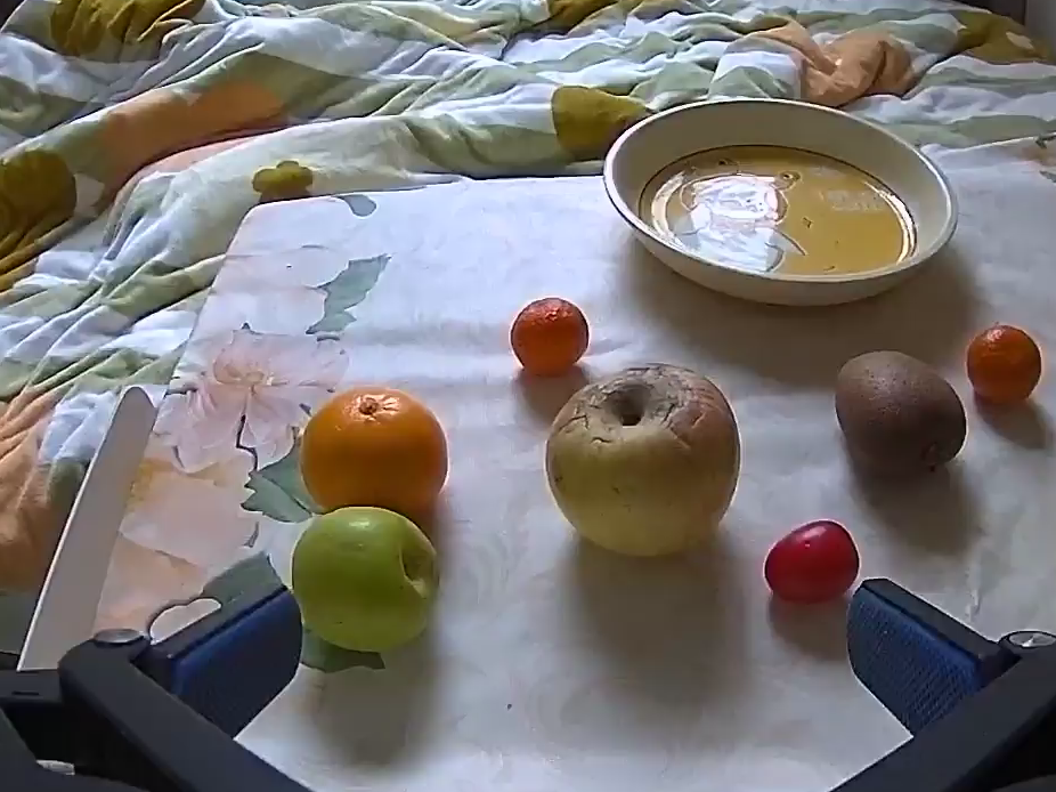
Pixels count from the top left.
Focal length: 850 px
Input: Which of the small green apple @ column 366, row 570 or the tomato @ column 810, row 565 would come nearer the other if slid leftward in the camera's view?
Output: The tomato
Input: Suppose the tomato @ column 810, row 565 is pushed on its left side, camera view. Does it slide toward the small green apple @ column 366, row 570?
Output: No
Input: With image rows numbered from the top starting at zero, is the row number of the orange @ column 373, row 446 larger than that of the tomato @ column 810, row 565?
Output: No
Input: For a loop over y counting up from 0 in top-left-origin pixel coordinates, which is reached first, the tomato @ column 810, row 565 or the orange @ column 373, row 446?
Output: The orange
